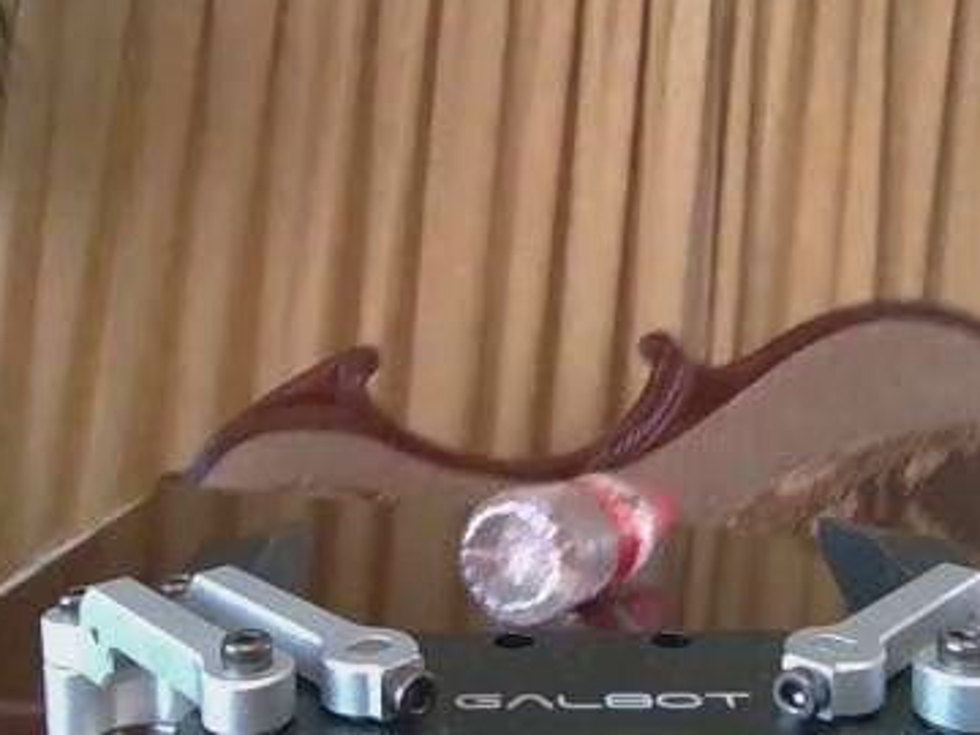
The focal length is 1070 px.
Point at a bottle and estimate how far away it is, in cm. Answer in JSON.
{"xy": [562, 543], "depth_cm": 50.0}
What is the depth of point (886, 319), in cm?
208.3
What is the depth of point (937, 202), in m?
2.704
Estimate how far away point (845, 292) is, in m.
2.599
